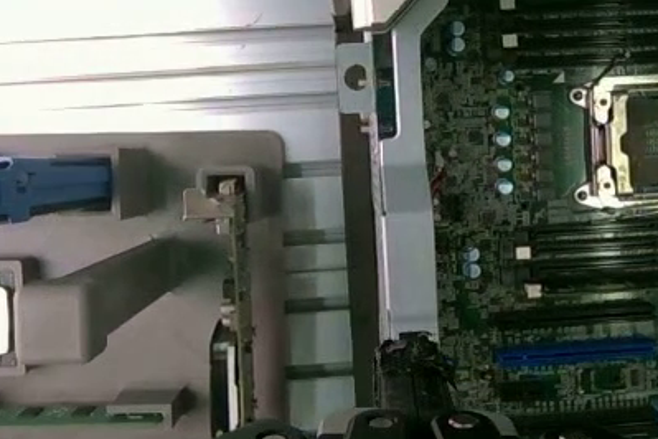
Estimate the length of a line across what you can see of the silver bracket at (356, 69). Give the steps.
Physical size ≈ 2.4 cm
Opposite edges: (356, 43), (356, 113)
Size in pixels = 113 - 43 = 70 px
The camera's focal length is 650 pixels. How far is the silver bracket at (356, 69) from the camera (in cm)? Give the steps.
Distance from the camera = focal length · physical size / size in pixels = 650 · 2.4 / 70 = 22.3 cm
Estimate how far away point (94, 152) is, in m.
0.370
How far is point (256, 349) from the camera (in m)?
0.378
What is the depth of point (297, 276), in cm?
38.3
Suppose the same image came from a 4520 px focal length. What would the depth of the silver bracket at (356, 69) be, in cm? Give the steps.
Distance from the camera = focal length · physical size / size in pixels = 4520 · 2.4 / 70 = 155.0 cm
